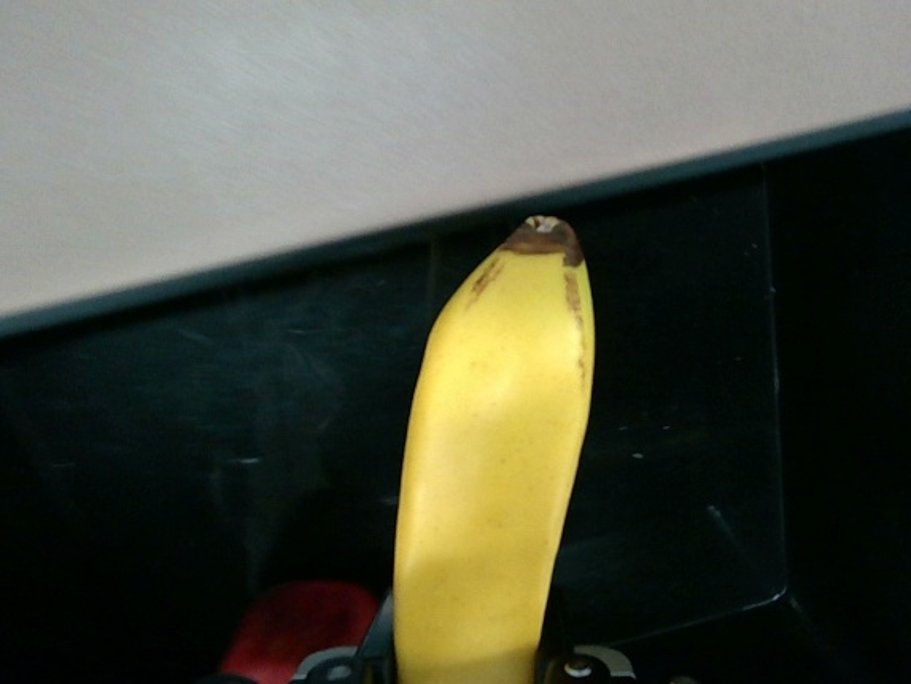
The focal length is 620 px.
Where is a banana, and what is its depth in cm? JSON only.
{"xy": [487, 478], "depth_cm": 11.2}
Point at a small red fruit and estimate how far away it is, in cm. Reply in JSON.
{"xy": [302, 629], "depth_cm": 23.9}
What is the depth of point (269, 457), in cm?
25.6
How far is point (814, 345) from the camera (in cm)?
24.6
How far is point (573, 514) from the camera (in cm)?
28.5
